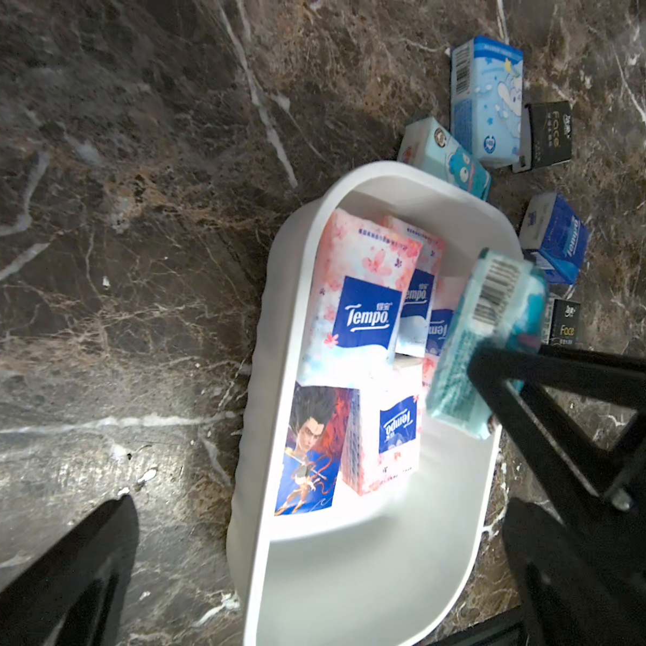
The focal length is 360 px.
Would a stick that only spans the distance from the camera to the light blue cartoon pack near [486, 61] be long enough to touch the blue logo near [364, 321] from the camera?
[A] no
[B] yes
B
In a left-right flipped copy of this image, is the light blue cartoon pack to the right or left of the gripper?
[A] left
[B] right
A
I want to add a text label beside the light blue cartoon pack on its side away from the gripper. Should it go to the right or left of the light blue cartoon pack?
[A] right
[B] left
A
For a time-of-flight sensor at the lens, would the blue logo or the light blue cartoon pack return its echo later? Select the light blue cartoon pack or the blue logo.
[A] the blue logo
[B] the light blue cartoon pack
B
